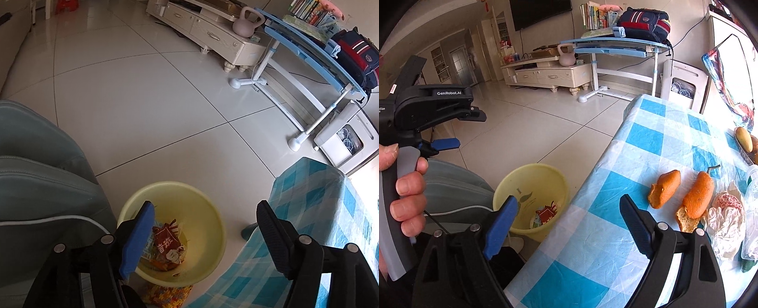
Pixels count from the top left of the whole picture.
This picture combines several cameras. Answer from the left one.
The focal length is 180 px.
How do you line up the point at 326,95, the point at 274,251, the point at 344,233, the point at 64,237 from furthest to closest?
the point at 326,95, the point at 64,237, the point at 344,233, the point at 274,251

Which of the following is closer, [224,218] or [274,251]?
[274,251]

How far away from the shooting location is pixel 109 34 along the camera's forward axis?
1224 mm

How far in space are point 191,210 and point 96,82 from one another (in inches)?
33.42

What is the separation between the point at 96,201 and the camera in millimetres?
376

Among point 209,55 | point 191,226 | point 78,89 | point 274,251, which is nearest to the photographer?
point 274,251

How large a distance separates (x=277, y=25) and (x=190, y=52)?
748 mm

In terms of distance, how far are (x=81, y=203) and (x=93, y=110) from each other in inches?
21.47

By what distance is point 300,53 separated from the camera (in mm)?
687

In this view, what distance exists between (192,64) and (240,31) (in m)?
0.44

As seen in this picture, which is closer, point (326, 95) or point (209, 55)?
point (326, 95)

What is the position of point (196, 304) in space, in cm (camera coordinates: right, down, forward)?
(0.8, 34.1, 30.0)

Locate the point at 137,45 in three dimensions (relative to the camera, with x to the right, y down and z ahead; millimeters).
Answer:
(-427, -858, 1187)

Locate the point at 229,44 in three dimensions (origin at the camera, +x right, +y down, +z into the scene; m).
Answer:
(0.273, -0.801, 1.107)

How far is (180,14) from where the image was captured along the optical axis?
4.421ft

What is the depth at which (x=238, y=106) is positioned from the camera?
103.3 cm

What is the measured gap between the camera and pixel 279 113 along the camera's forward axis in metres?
1.16

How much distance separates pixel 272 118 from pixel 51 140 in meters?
1.18

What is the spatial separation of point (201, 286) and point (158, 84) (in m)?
0.97

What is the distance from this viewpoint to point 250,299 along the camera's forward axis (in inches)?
7.89

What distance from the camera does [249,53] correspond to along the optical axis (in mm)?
1120

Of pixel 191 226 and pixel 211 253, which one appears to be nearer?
pixel 211 253

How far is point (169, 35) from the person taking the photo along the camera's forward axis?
1.45 meters
